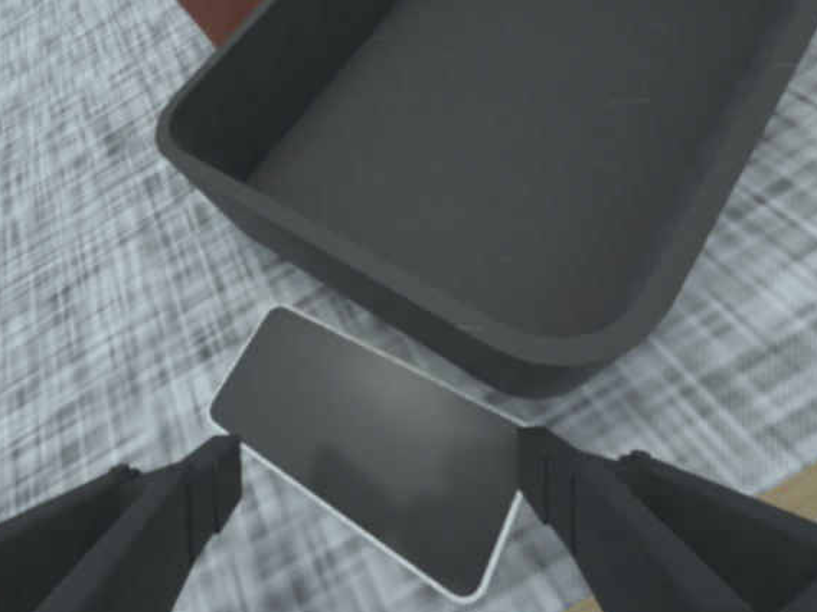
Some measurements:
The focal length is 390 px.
<question>what in-plane offset gets the end effector aligned with the bin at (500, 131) in the wrist cam view
Measure in m. Reply in plain English.</question>
<answer>For the TCP to aim directly at the bin, the required in-plane correction is 0.069 metres right and 0.144 metres up.</answer>
<question>How far to the left or right of where the gripper is pointing is the spot at (284, 390) (m)? Reply in plain English.</question>
<answer>The left-right offset of the spot at (284, 390) with respect to the end effector is 0.044 metres left.</answer>
<question>Is the gripper more to the left than the spot at (268, 156) is?</question>
<answer>No</answer>
<question>From the fingertips, how far forward (along the gripper axis) is the bin (m)? Reply in plain English.</question>
<answer>The gripper's remaining advance to be level with the bin is 0.088 metres.</answer>
<question>Left/right offset of the spot at (3, 307) with respect to the end effector (m)? Reply in plain English.</question>
<answer>The side offset from the fingertips to the spot at (3, 307) works out to 0.252 metres left.</answer>
<question>In the image seen by the wrist camera, must the arm shift upward or downward to aim at the spot at (3, 307)? Reply in plain English.</question>
<answer>To point straight at the spot at (3, 307), the robot's hand shifts in its camera picture up.</answer>
<question>Report the distance the spot at (268, 156) lies ahead of the fingertips along the gripper's heading. Measure in m. Reply in plain English.</question>
<answer>The gripper's remaining advance to be level with the spot at (268, 156) is 0.125 metres.</answer>
